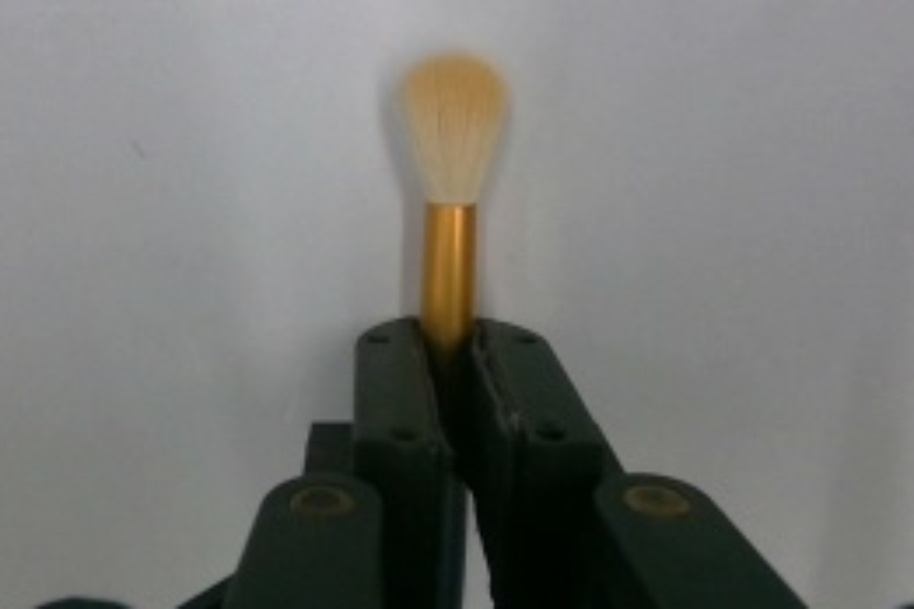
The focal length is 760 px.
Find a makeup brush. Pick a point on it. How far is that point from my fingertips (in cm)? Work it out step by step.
Where the fingertips would meet: at (439, 392), depth ≈ 11.2 cm
Makeup brush: at (449, 85), depth ≈ 9.5 cm
Ahead = object depth - fingertip depth = 9.5 - 11.2 = -1.7 cm
Right of the fingertips ≈ 0.0 cm
Down from the fingertips ≈ -4.0 cm
Distance = sqrt(ahead^2 + right^2 + down^2) = sqrt((-1.7)^2 + 0.0^2 + (-4.0)^2) = 4.3 cm
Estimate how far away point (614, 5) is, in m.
0.094
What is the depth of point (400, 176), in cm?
9.9
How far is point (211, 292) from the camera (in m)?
0.104
